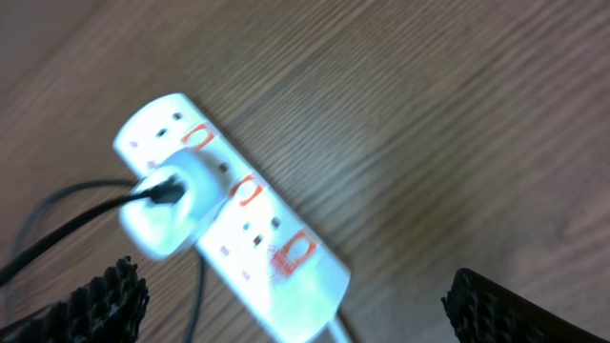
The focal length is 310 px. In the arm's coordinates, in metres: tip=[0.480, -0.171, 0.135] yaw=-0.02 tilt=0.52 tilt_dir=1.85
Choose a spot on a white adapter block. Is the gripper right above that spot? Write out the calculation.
White adapter block: at (172, 206)
Spot straight below the gripper: (333, 229)
Offset right in the image: about -0.093 m
Offset up in the image: about 0.018 m
Image right, in the arm's axes = (cos(yaw), sin(yaw)) = (cos(-0.02), sin(-0.02)) = (1.000, -0.020)
Image up, in the arm's axes = (-sin(yaw), cos(yaw)) = (0.020, 1.000)
Move = offset right * image right + offset up * image up = -0.093 * (1.000, -0.020) + 0.018 * (0.020, 1.000) = (-0.093, 0.020) m
Target = tip + move = (0.480, -0.171) + (-0.093, 0.020) = (0.387, -0.151) m
Length of the move = sqrt((-0.093)^2 + 0.020^2) = 0.095 m
Lined up (within 0.02 m)? 0.095 >= 0.02, so no
